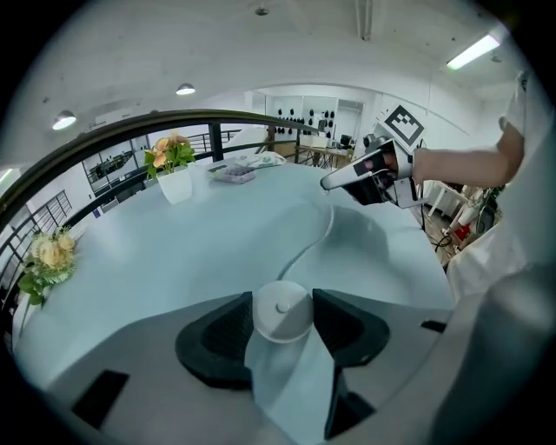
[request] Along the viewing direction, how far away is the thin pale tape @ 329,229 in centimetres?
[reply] ~20 centimetres
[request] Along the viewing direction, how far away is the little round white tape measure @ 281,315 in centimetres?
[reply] ~9 centimetres
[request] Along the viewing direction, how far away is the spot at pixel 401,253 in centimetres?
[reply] ~16 centimetres
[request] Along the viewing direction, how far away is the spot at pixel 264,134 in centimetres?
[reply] ~302 centimetres
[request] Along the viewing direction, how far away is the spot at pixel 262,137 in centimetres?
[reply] ~299 centimetres
